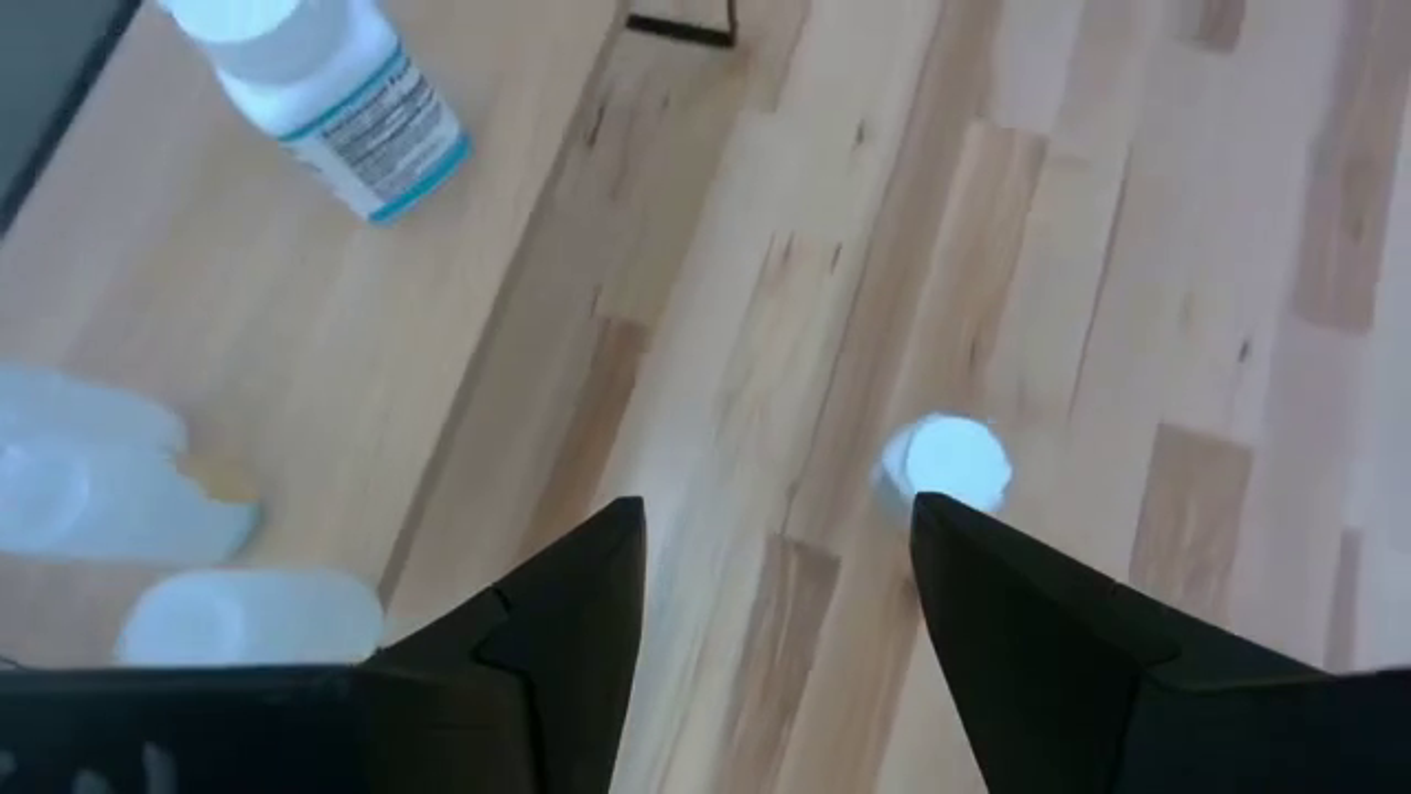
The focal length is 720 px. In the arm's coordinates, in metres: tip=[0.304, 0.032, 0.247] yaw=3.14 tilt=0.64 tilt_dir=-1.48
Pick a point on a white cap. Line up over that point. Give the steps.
White cap: pixel (267, 40)
Where the gripper would land: (771, 592)
Error right in the image ≈ -0.128 m
Error up in the image ≈ 0.132 m
Image right, in the arm's axes = (cos(yaw), sin(yaw)) = (cos(3.14), sin(3.14)) = (-1.000, 0.002)
Image up, in the arm's axes = (-sin(yaw), cos(yaw)) = (-0.002, -1.000)
Move = error right × image right + error up × image up = -0.128 × (-1.000, 0.002) + 0.132 × (-0.002, -1.000) = (0.128, -0.132) m
Goal = tip + move = (0.304, 0.032) + (0.128, -0.132) = (0.432, -0.100) m
Distance to move = √(0.128² + (-0.132)²) = 0.184 m
Already lined up (within 0.02 m)? 0.184 ≥ 0.02, so no
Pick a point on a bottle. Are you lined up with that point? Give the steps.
Bottle: pixel (217, 618)
Where the gripper would land: (771, 592)
Error right in the image ≈ -0.137 m
Error up in the image ≈ -0.013 m
Image right, in the arm's axes = (cos(yaw), sin(yaw)) = (cos(3.14), sin(3.14)) = (-1.000, 0.002)
Image up, in the arm's axes = (-sin(yaw), cos(yaw)) = (-0.002, -1.000)
Move = error right × image right + error up × image up = -0.137 × (-1.000, 0.002) + (-0.013) × (-0.002, -1.000) = (0.137, 0.013) m
Goal = tip + move = (0.304, 0.032) + (0.137, 0.013) = (0.441, 0.045) m
Distance to move = √(0.137² + 0.013²) = 0.138 m
Lined up (within 0.02 m)? 0.138 ≥ 0.02, so no
